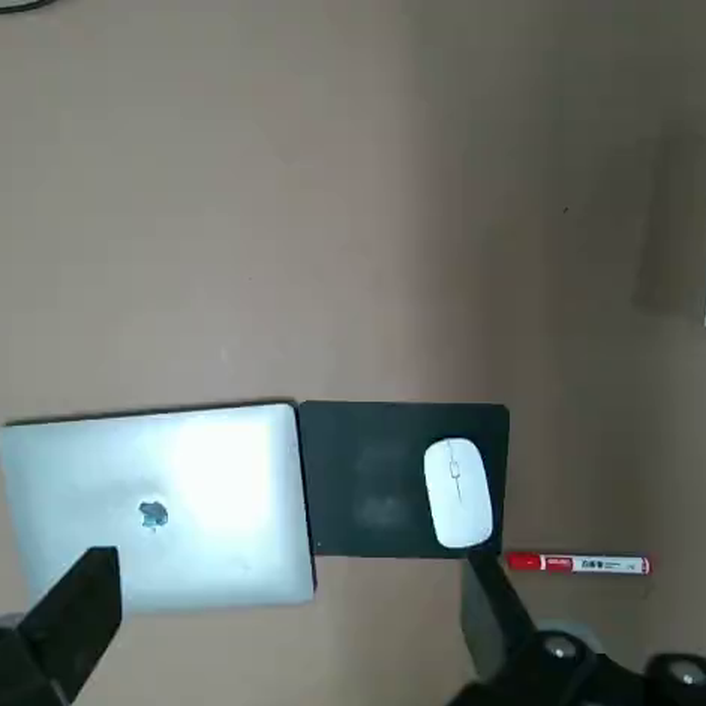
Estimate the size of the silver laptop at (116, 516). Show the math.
Real size ≈ 30.5 cm
Endpoints: (15, 525), (303, 502)
Size in the image = sqrt((303 - 15)^2 + (525 - 502)^2) = 289 px
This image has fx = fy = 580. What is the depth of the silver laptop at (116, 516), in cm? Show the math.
Distance from the camera = focal length * real size / size in the image = 580 * 30.5 / 289 = 61.2 cm
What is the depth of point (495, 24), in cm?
51.5
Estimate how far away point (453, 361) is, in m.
0.56
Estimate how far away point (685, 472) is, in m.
0.57
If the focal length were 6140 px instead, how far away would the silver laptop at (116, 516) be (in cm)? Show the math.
Distance from the camera = focal length * real size / size in the image = 6140 * 30.5 / 289 = 648.0 cm
